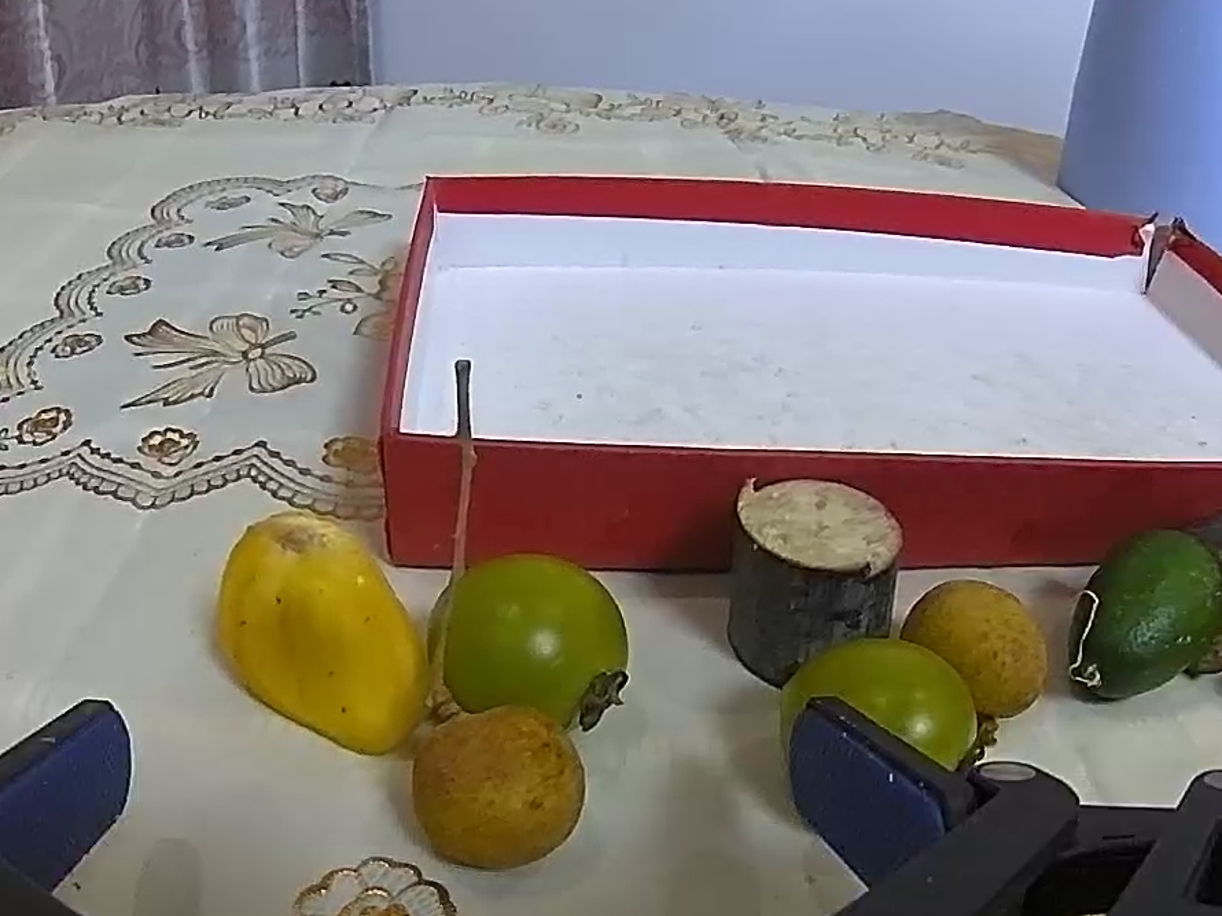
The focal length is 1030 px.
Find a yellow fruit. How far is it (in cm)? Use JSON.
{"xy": [315, 631], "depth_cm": 17.5}
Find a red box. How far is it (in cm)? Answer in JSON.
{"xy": [948, 320], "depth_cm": 34.5}
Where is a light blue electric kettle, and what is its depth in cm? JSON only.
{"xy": [1192, 85], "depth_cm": 43.0}
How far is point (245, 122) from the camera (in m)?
0.597
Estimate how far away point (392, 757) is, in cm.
18.1
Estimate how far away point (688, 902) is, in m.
0.153
